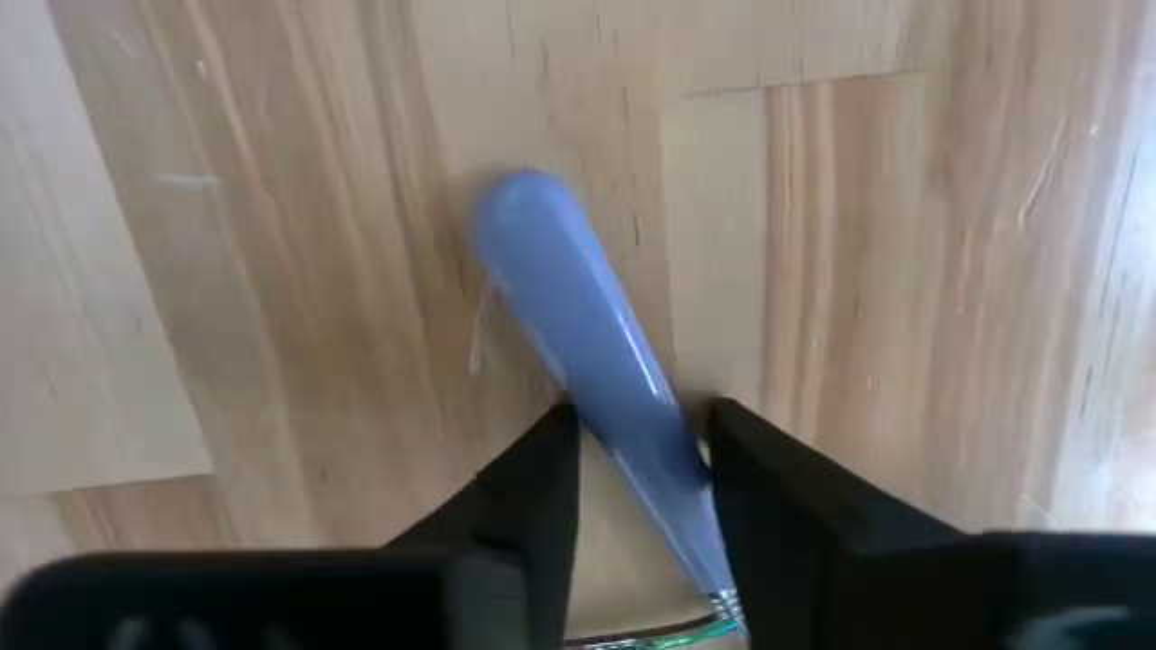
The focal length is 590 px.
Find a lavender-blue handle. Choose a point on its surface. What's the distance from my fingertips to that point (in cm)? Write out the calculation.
Where the fingertips would meet: at (645, 427), depth ≈ 10.9 cm
Lavender-blue handle: at (535, 241), depth ≈ 8.4 cm
Forward = object depth - fingertip depth = 8.4 - 10.9 = -2.5 cm
Right of the fingertips ≈ -1.8 cm
Down from the fingertips ≈ -3.1 cm
Total distance = √(forward² + right² + down²) = √((-2.5)² + (-1.8)² + (-3.1)²) = 4.4 cm
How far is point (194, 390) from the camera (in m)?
0.092
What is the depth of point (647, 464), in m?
0.098
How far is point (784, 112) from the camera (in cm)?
8.4
